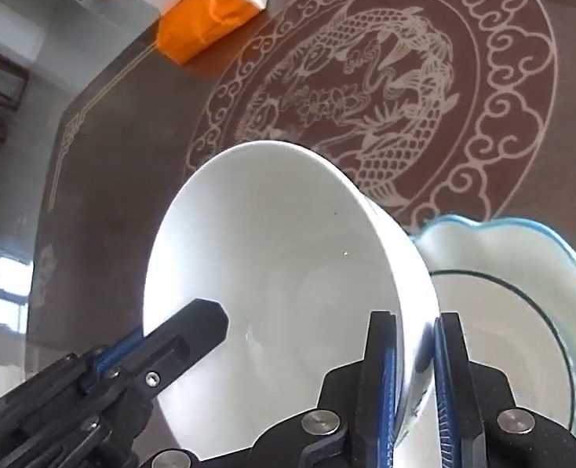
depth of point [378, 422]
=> 0.087m
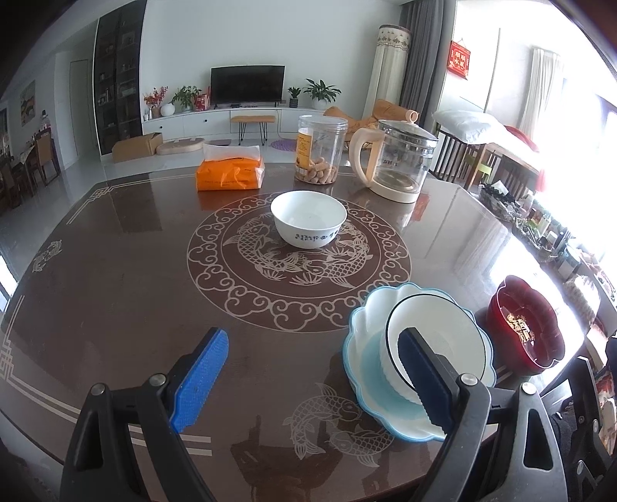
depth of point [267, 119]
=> 2.188m
